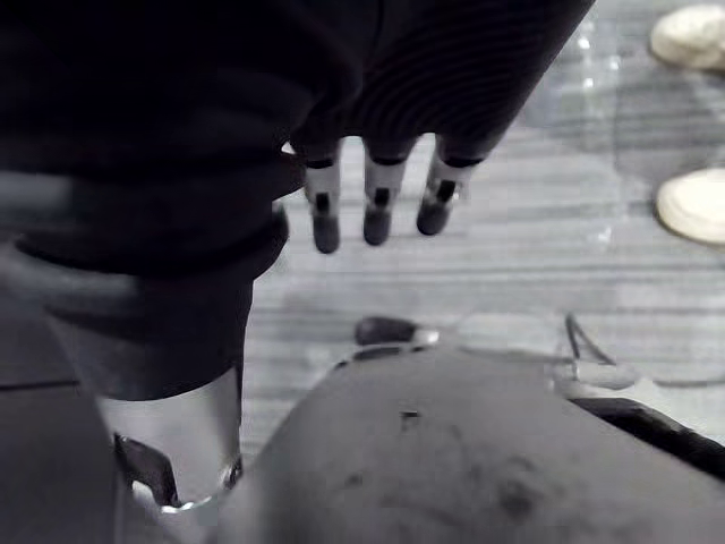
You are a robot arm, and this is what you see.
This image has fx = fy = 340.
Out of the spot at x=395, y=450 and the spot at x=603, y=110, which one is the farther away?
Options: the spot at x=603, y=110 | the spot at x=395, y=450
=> the spot at x=603, y=110
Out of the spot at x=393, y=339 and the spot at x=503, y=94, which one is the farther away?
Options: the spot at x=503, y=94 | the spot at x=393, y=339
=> the spot at x=393, y=339
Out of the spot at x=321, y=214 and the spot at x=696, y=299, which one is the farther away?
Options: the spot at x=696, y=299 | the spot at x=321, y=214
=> the spot at x=696, y=299
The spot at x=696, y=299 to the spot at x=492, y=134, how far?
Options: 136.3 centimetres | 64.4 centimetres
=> 64.4 centimetres
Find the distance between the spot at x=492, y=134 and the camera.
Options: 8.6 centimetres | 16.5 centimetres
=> 8.6 centimetres
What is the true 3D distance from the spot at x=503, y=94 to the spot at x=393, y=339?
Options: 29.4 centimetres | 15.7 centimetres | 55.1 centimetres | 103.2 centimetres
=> 55.1 centimetres
